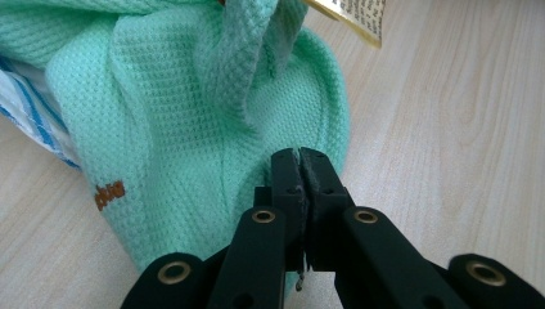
Work out how far the point at (324, 115) is from the camera's viewpoint. Measure in centimetres.
~12.8 cm
Work out how far the point at (384, 188) is from the camera's viewpoint. Measure in centimetres.
~12.2 cm
Work out how far the point at (104, 68) is from the camera's viewpoint. Measure in centimetres.
~8.8 cm
Work out how far the point at (513, 110) is from the camera's viewpoint. Measure in centimetres.
~15.1 cm
Work out how far the point at (328, 45) is from the camera's viewpoint. Measure in centimetres.
~14.9 cm
Work out how far the point at (417, 18) is from the camera's viewpoint. Measure in centimetres.
~16.9 cm
Along the viewing direction, how far away is the point at (441, 211) in centimetres?
~12.2 cm
How far does the point at (324, 115) sit from the point at (328, 45) in centimetres?
~4.5 cm
